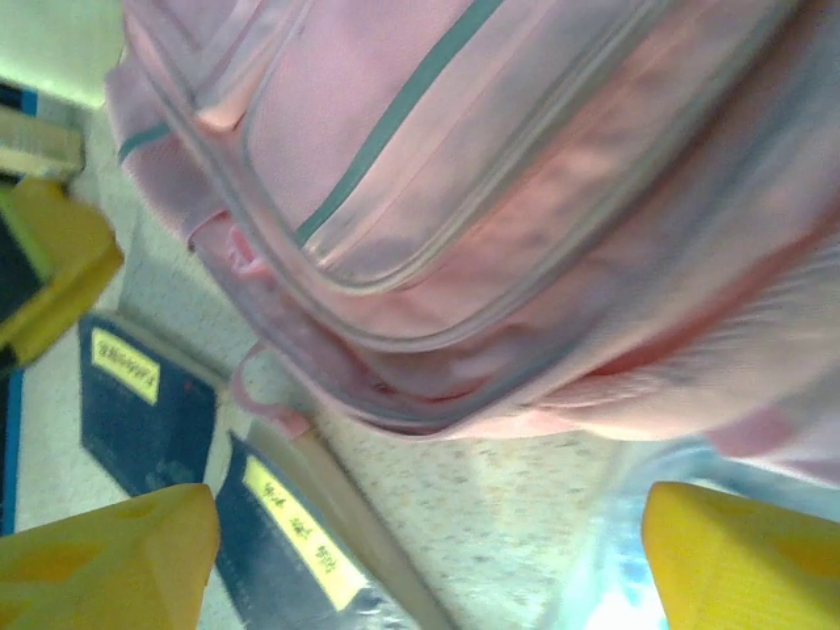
Q: On which side should I place a label so it sits over the dark blue book at (147, 397), right or left?
A: Left.
Q: Would the dark blue book at (147, 397) appear on the left or right if this photo were shown unmirrored?
A: Left.
